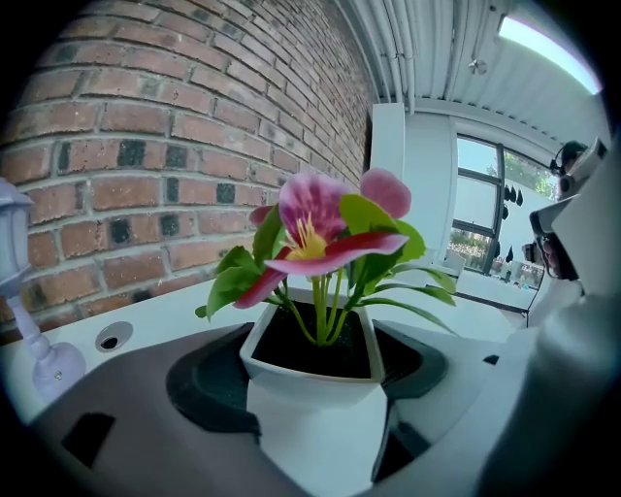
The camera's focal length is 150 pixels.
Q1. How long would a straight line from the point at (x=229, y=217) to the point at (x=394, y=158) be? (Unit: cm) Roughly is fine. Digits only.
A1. 124

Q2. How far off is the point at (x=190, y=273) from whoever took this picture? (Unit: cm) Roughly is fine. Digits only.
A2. 24

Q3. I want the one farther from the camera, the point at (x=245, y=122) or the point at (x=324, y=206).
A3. point at (x=245, y=122)

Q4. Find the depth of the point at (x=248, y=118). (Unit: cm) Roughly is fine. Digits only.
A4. 26

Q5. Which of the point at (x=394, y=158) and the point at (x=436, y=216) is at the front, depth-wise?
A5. point at (x=394, y=158)

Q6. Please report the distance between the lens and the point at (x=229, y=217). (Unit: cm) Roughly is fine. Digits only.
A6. 29

